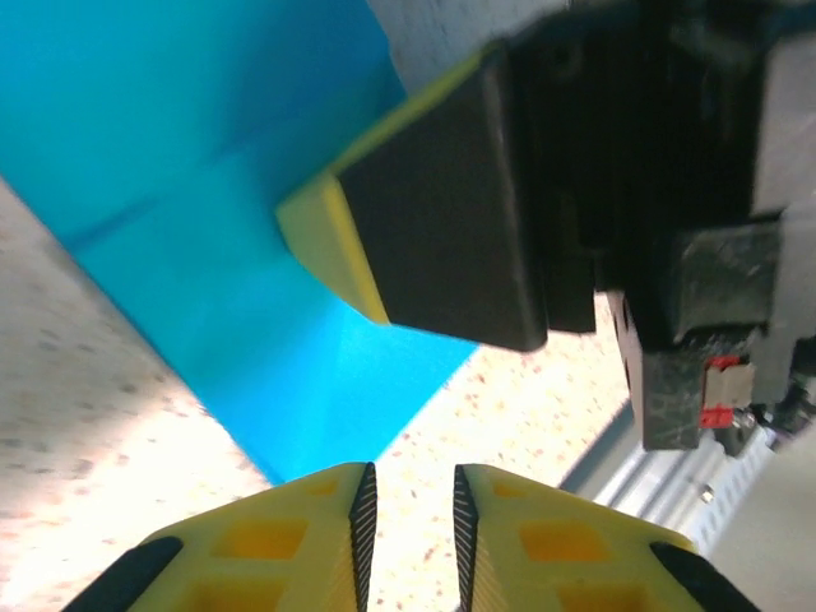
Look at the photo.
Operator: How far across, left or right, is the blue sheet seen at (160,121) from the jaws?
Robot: Around 59 millimetres left.
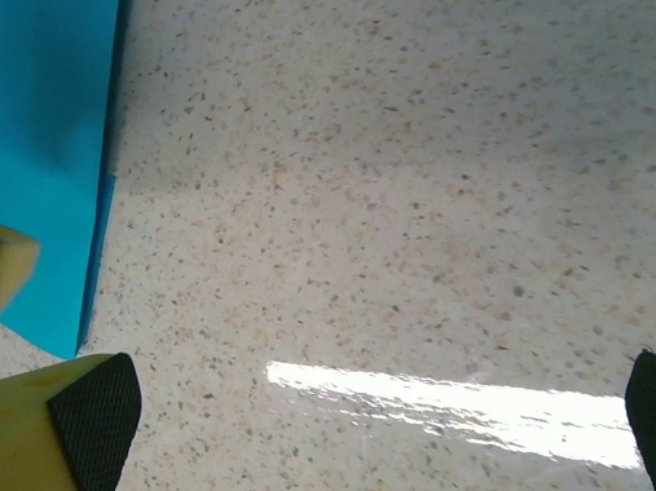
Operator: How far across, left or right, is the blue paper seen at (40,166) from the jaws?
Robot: Around 179 millimetres left.
